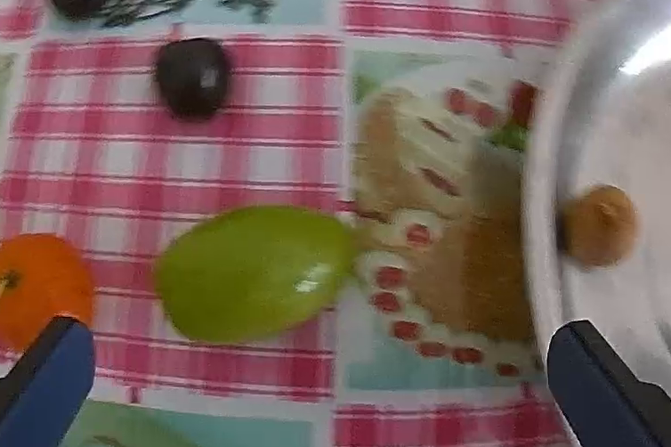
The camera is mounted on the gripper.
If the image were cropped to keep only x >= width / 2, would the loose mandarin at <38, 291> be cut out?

yes

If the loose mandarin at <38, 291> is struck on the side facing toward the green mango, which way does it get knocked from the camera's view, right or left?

left

